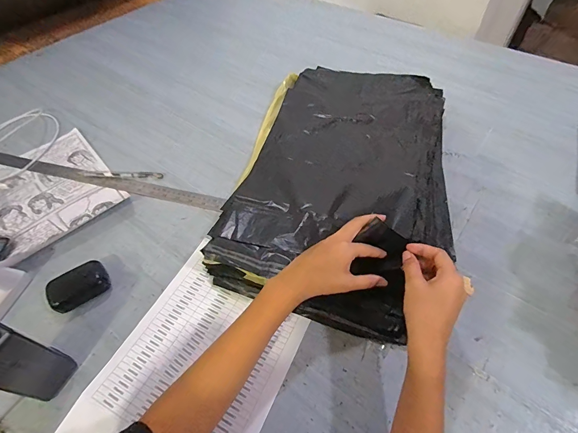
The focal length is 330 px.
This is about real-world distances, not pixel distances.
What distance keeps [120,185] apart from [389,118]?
0.53 m

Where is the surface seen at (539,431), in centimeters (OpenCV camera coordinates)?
(28.0, 24.0, 36.8)

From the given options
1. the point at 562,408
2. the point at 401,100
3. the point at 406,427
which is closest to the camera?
the point at 406,427

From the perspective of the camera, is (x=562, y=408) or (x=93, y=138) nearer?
(x=562, y=408)

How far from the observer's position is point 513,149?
0.65 metres

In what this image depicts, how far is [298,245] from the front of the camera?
1.555 ft

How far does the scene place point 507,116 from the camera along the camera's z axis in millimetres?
716

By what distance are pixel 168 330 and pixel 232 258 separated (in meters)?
0.13

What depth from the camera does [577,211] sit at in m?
0.54

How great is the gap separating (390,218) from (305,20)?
3.258 ft

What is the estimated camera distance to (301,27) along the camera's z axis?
115.5cm

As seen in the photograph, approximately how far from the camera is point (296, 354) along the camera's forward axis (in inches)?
16.59

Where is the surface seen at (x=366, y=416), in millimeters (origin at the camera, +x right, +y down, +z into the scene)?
(89, 230, 378)

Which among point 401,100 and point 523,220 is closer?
point 523,220

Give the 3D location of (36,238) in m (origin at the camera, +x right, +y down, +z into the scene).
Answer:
(-0.420, 0.037, 0.549)

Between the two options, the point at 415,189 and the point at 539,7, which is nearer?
the point at 415,189

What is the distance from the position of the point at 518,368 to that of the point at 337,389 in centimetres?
22.5

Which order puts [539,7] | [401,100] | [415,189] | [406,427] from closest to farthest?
[406,427] → [415,189] → [401,100] → [539,7]

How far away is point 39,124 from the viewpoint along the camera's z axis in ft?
2.42

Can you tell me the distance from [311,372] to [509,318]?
0.27 metres

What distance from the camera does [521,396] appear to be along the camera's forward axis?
1.271 ft

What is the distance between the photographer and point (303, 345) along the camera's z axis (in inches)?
16.89

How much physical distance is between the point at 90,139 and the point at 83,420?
548 millimetres
